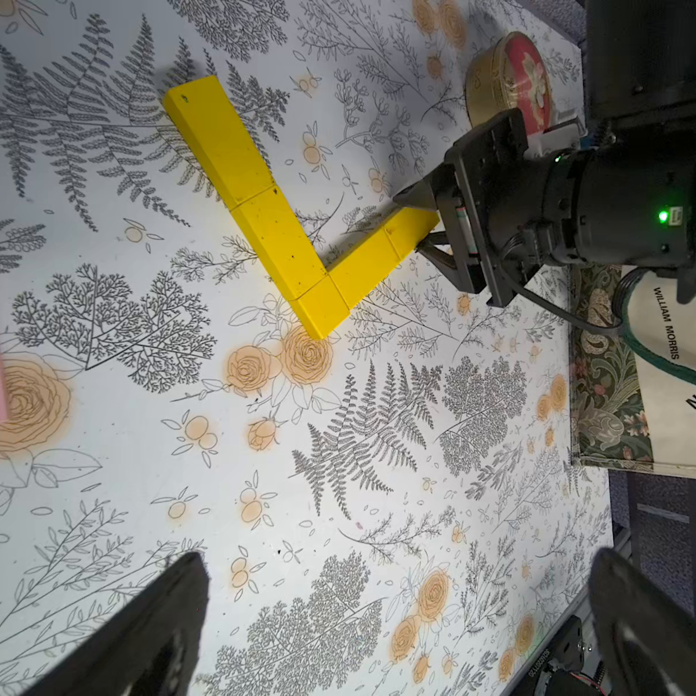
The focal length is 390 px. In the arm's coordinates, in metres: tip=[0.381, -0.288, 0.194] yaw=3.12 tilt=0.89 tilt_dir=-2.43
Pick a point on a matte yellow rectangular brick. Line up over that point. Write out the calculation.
Matte yellow rectangular brick: pixel (199, 107)
Going straight down, the gripper lands at: (188, 461)
Error right in the picture ≈ -0.008 m (as if seen from straight overhead; perspective puts the point's pixel right of the landing spot)
Error up in the picture ≈ 0.179 m
Picture right, in the arm's axes = (cos(yaw), sin(yaw)) = (cos(3.12), sin(3.12)) = (-1.000, 0.022)
Picture up, in the arm's axes = (-sin(yaw), cos(yaw)) = (-0.022, -1.000)
Move = error right × picture right + error up × picture up = -0.008 × (-1.000, 0.022) + 0.179 × (-0.022, -1.000) = (0.004, -0.179) m
Goal = tip + move = (0.381, -0.288) + (0.004, -0.179) = (0.385, -0.467) m
Length of the move = √(0.004² + (-0.179)²) = 0.179 m
Lined up before the move (within 0.02 m)? 0.179 ≥ 0.02, so no
